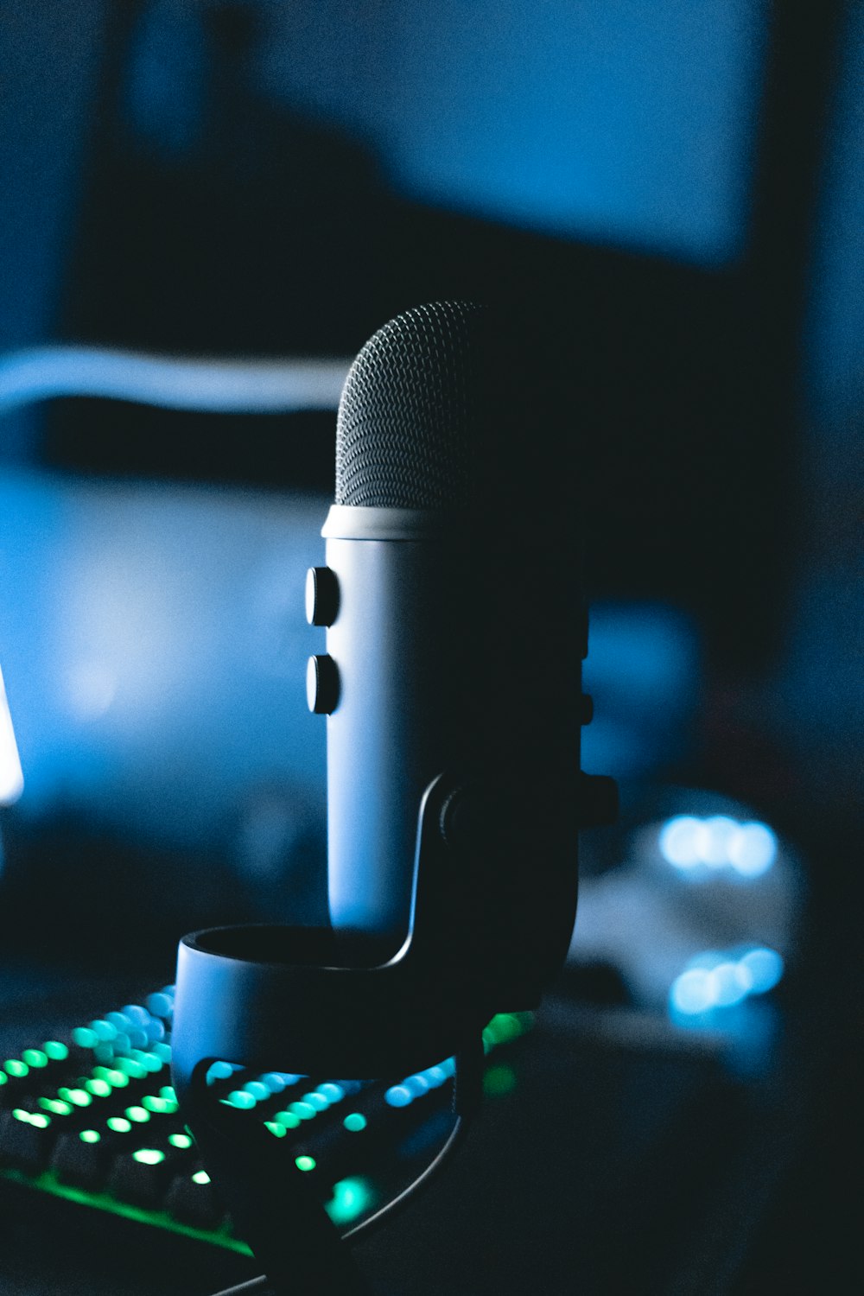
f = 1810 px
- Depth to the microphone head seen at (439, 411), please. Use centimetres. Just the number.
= 50.3
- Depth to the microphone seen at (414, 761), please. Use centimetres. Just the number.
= 50.1
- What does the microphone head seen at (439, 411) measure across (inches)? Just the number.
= 2.6
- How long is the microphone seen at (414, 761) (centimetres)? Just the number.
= 27.6
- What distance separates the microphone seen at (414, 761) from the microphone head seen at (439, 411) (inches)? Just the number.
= 3.8
